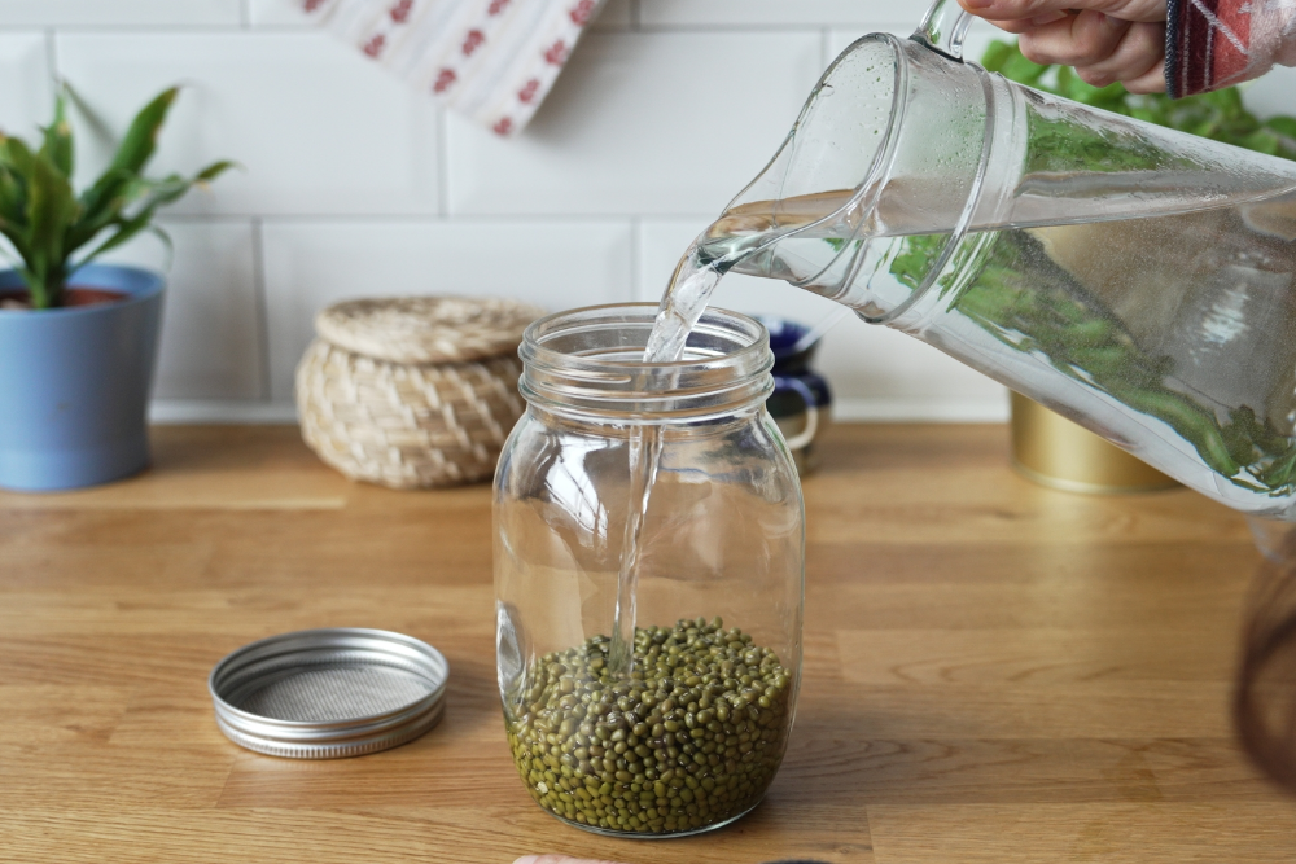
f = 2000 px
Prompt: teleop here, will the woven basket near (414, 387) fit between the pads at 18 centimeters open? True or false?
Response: true

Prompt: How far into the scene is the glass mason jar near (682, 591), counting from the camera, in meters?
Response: 0.683 meters

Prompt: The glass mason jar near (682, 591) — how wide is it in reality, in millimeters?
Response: 103 millimeters

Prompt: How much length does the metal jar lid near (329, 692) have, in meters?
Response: 0.086 meters

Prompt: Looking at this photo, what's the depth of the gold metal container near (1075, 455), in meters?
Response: 0.934 meters

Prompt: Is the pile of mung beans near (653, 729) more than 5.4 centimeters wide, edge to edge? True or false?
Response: true

